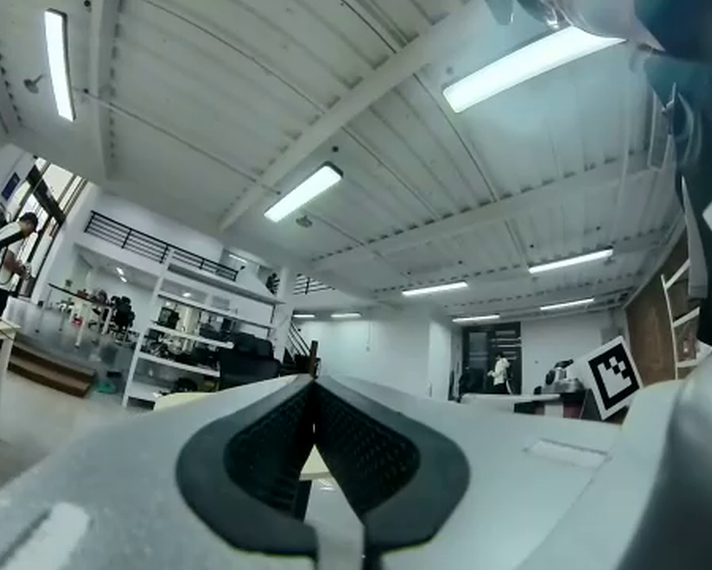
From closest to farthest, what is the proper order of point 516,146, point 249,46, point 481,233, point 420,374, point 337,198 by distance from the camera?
point 249,46
point 516,146
point 337,198
point 481,233
point 420,374

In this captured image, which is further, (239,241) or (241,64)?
(239,241)

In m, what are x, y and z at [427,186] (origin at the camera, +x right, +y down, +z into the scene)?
(0.797, -1.036, 2.435)

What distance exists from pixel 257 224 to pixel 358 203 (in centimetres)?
171.0

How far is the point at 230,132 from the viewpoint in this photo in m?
1.790

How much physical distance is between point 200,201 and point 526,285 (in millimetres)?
6289

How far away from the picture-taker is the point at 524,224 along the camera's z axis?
286.5cm

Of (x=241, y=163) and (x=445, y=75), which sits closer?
(x=445, y=75)

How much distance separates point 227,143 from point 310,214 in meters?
1.448

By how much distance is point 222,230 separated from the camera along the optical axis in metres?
3.314

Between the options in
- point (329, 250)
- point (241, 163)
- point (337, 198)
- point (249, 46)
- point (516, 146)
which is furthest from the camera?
point (329, 250)

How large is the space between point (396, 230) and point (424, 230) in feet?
1.358

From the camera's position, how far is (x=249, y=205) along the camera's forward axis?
2.612 meters

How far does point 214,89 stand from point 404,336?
17.915 feet

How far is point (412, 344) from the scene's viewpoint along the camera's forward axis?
17.555 feet

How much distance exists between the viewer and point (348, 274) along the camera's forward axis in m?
5.215

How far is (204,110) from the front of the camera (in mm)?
1514

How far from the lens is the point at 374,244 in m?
3.687

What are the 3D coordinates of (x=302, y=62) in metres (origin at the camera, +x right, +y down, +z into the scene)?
(-0.302, -1.543, 1.221)

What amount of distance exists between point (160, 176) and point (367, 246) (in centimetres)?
323.7

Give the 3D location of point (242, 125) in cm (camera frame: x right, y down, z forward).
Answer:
(-99.4, -146.1, 173.1)

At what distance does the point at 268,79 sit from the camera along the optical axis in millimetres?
1329

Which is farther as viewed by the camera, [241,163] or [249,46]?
[241,163]
